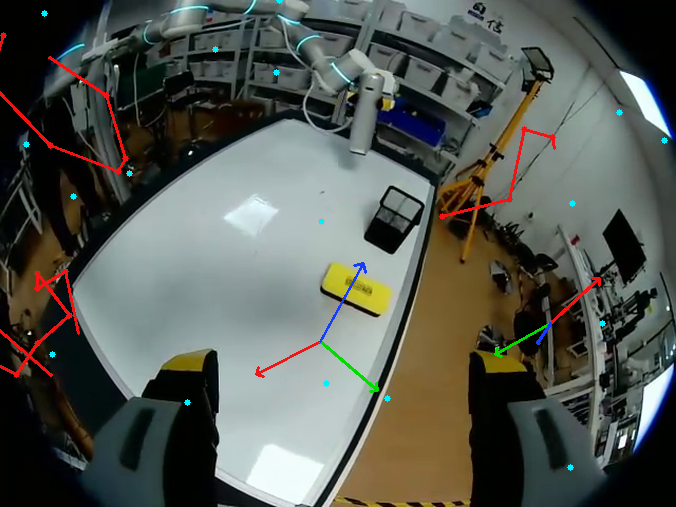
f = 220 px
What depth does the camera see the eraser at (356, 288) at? 348 mm
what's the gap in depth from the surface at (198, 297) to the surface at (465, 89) 879 mm
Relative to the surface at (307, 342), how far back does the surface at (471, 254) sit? 1513 mm
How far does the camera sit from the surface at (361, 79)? 335 mm
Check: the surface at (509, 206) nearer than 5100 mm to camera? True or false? true
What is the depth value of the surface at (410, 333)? 1232 mm
